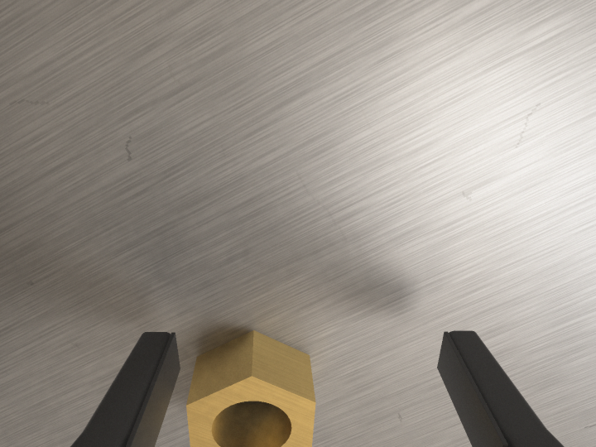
Prompt: Which is closer to the camera if you compare the point at (x=345, y=220) and the point at (x=26, y=443)?
Response: the point at (x=345, y=220)

Prompt: Depth estimate for the nut near (x=249, y=379), please. (in centimetres)
Response: 9.9 cm

Prompt: Judging from the image, how far is the point at (x=225, y=332) from the nut near (x=249, y=379) in centimetres?
Response: 1.9 cm

